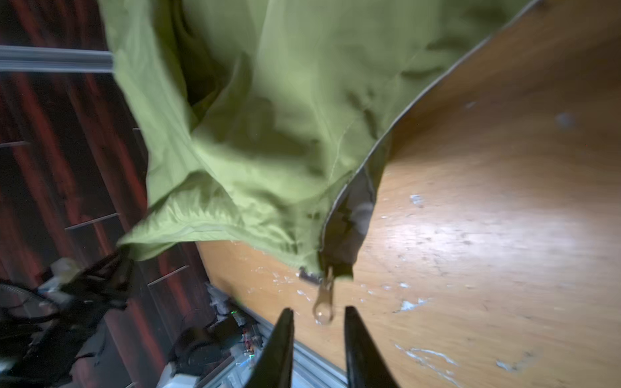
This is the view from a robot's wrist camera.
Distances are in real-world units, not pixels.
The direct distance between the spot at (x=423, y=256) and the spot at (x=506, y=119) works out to 0.093m.
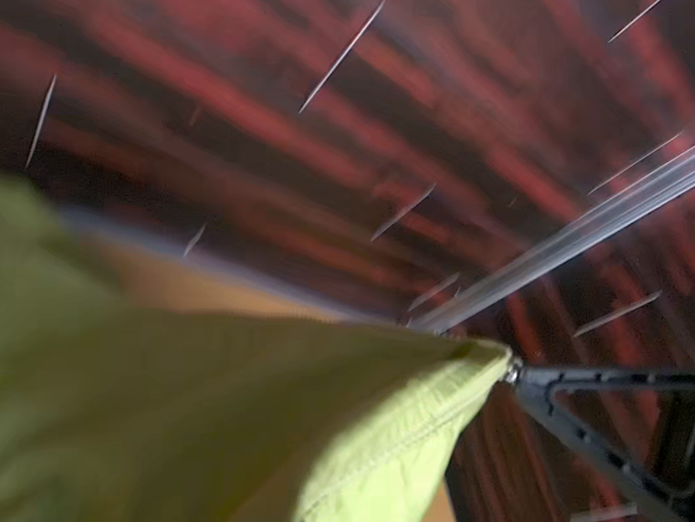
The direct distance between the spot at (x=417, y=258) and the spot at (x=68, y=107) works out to 0.544m.
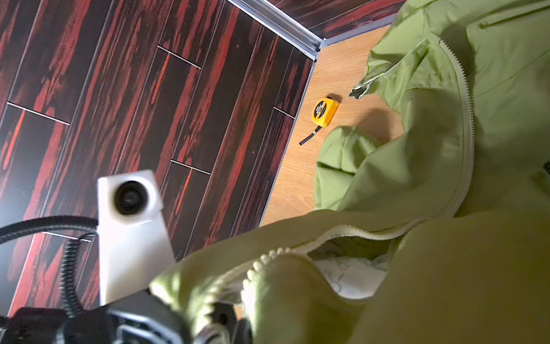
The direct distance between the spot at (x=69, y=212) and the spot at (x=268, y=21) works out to 0.657m.
